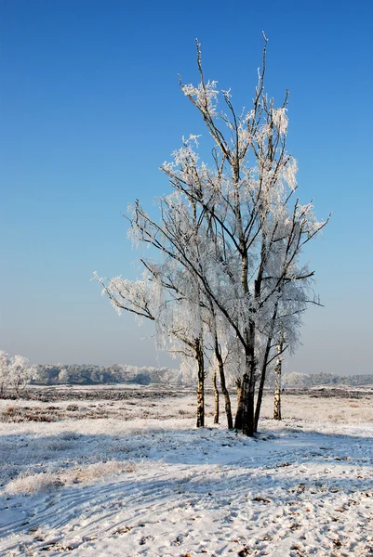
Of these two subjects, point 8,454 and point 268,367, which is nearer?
point 8,454

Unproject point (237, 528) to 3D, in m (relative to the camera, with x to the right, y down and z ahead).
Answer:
(0.77, 3.79, 6.22)

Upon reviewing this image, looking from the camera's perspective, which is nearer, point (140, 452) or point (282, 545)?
point (282, 545)

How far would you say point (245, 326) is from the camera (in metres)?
16.8

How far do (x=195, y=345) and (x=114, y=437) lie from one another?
18.2 feet

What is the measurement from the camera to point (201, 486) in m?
8.47

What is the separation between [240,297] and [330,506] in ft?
34.2

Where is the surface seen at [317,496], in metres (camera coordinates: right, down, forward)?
(2.57, 4.28, 8.08)

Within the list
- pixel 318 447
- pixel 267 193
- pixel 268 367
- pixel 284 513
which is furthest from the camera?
pixel 268 367

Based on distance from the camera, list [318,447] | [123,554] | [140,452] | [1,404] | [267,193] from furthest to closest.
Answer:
[1,404]
[267,193]
[318,447]
[140,452]
[123,554]

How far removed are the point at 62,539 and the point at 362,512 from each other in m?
4.94

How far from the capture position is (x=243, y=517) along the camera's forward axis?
6.70 metres

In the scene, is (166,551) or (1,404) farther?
(1,404)

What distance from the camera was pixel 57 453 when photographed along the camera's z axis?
522 inches

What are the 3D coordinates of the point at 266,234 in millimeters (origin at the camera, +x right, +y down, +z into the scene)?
(3457, -1910, 17797)

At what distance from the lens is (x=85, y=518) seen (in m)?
6.65

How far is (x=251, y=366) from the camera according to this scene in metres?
17.2

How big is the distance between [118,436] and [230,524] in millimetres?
11167

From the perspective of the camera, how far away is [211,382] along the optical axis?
939 inches

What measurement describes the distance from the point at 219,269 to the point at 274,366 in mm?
8833

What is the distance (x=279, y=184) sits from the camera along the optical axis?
57.1ft

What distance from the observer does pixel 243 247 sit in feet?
59.4

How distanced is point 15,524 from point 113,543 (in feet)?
6.30
